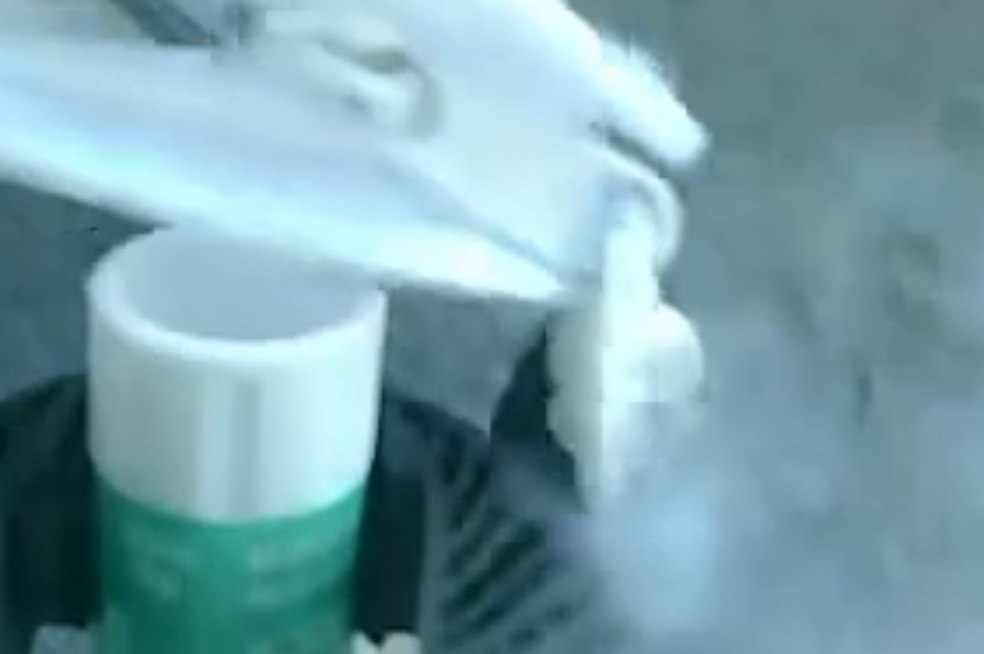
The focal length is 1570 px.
How far away does the white cap sit from the point where this was shot?

0.107 metres

To pick up the white cap, how wide is it across?

0.021 metres

